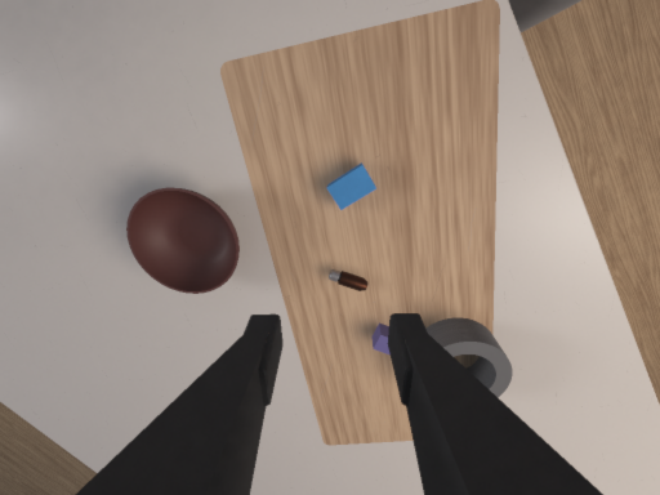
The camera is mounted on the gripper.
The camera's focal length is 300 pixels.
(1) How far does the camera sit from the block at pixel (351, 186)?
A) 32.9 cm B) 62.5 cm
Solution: A
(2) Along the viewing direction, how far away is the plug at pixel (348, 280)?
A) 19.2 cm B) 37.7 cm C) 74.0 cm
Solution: B
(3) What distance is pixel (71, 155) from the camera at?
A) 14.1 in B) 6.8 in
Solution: A
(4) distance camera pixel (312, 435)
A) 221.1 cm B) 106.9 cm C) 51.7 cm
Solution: C
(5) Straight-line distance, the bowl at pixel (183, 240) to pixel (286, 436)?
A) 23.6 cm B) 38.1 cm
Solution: B
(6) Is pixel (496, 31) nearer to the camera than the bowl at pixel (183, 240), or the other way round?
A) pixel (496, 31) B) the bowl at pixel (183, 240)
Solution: A
